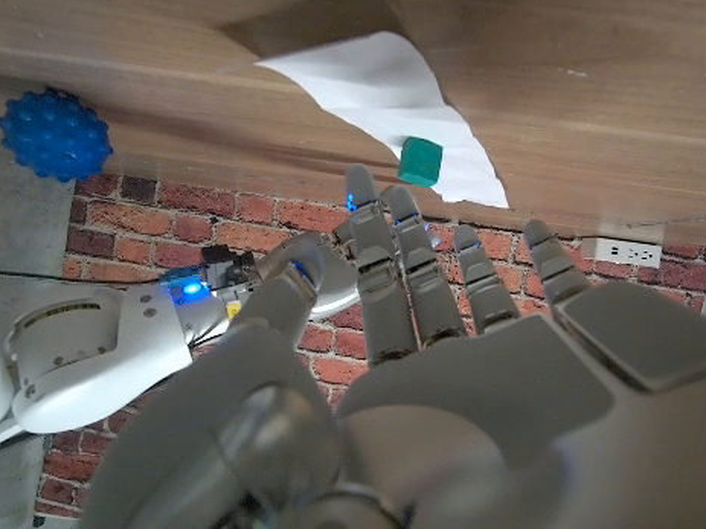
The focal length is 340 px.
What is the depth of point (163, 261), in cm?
82.3
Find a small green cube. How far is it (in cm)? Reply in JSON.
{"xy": [420, 163], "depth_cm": 24.7}
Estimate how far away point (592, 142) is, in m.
0.211
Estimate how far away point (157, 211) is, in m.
0.815
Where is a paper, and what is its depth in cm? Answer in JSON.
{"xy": [366, 76], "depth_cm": 16.2}
